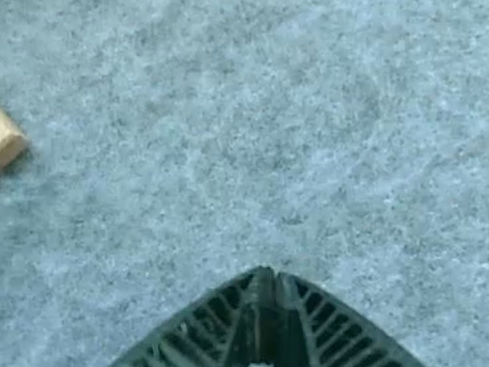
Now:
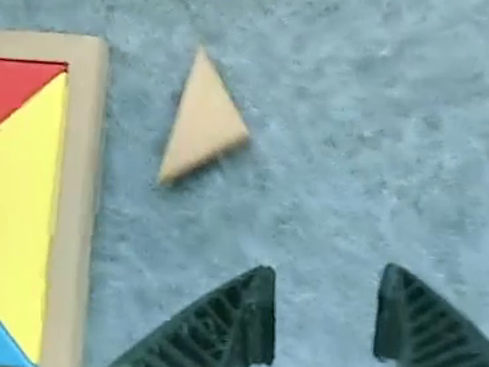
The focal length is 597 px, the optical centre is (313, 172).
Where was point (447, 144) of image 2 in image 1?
[246, 82]
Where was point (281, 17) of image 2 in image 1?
[47, 20]
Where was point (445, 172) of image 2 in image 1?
[253, 110]
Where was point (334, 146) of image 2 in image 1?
[125, 125]
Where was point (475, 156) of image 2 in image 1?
[280, 84]
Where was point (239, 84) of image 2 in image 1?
[12, 96]
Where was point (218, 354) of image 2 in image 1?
on the gripper
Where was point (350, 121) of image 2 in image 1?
[137, 94]
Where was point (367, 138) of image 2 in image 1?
[158, 105]
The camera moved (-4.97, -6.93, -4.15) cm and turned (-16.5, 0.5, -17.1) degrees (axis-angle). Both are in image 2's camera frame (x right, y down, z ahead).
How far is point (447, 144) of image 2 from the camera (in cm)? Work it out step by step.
In image 1: (246, 82)
Lens distortion: small
Without the rotation = (246, 82) rotated by (16.5, -0.5, 17.1) degrees = (294, -124)
Disparity in y = -124 − 144 = -268 px
Pixels from centre = -124 − 172 = -296 px
Depth = (focal length × move down − pixels from centre × move ahead) / disparity = (597 × (-6.93) − (-296) × (-4.15)) / (-268) = (-4137.21 − 1228.4) / (-268) = -5365.61 / (-268) = 20.0 cm
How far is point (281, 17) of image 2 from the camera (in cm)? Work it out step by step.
In image 1: (47, 20)
Lens distortion: small
Without the rotation = (47, 20) rotated by (16.5, -0.5, 17.1) degrees = (94, -271)
Disparity in y = -271 − 17 = -288 px
Pixels from centre = -271 − 172 = -443 px
Depth = (focal length × move down − pixels from centre × move ahead) / disparity = (597 × (-6.93) − (-443) × (-4.15)) / (-288) = (-4137.21 − 1838.45) / (-288) = -5975.66 / (-288) = 20.7 cm
